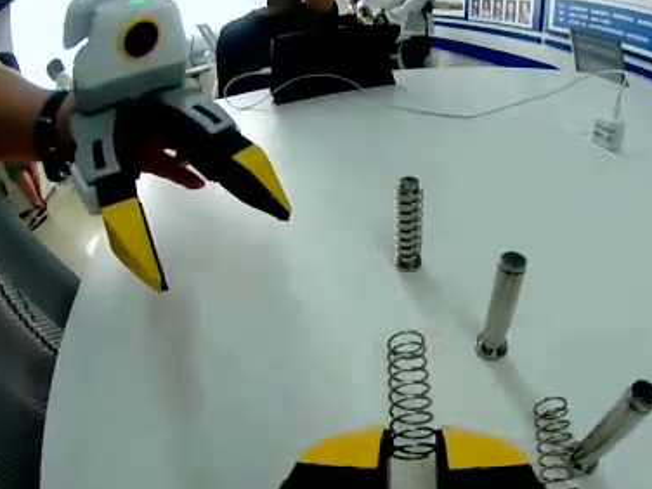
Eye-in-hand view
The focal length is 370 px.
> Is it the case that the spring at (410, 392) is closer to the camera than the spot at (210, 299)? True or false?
True
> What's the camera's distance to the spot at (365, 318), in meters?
0.192 m
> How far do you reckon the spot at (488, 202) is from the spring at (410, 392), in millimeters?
181 mm
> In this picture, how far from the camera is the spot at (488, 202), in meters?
0.270 m
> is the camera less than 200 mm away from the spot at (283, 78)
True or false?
False
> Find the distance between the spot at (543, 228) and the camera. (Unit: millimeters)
235 mm
